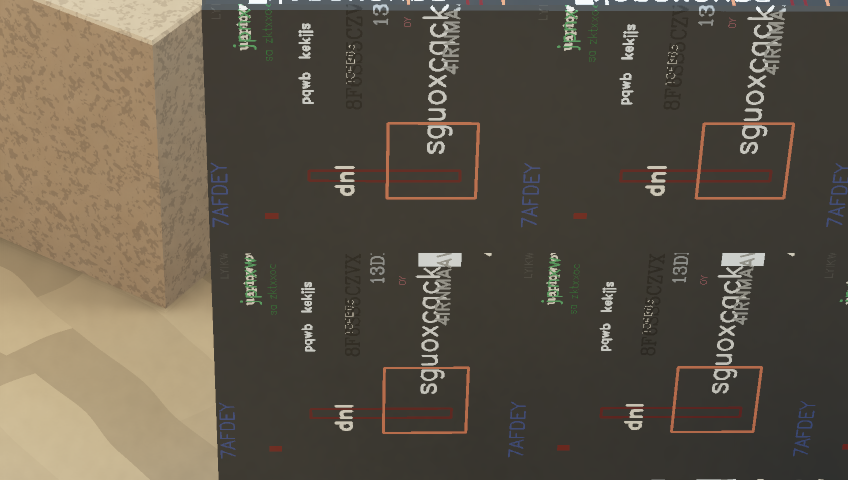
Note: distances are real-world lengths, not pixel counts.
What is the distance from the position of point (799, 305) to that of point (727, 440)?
3.9 centimetres

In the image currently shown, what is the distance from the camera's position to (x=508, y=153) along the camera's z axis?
50.4 cm

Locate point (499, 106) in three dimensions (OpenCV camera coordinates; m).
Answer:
(0.015, -0.026, 0.497)

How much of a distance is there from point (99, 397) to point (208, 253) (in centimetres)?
6.1

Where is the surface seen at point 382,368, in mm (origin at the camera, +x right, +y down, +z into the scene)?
(-9, 27, 536)

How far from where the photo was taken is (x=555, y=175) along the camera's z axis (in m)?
0.51

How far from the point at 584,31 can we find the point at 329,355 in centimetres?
9.4

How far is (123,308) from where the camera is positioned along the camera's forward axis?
70.4 cm

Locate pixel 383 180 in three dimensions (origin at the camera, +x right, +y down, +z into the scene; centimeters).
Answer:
(-0.8, -1.2, 50.7)

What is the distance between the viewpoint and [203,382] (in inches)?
26.75

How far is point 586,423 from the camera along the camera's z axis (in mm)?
547

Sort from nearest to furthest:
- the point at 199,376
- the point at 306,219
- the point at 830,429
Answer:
the point at 306,219 → the point at 830,429 → the point at 199,376

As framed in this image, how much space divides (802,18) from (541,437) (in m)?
0.12

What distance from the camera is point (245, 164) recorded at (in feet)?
1.65

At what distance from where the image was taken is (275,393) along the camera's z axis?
1.769 feet

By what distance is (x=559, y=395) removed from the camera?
0.54 m

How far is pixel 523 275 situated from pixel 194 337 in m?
0.19

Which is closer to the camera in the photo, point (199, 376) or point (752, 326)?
point (752, 326)

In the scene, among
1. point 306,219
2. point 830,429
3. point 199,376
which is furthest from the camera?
point 199,376

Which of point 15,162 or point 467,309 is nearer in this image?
point 467,309

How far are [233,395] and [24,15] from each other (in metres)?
0.18

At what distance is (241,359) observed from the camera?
533mm
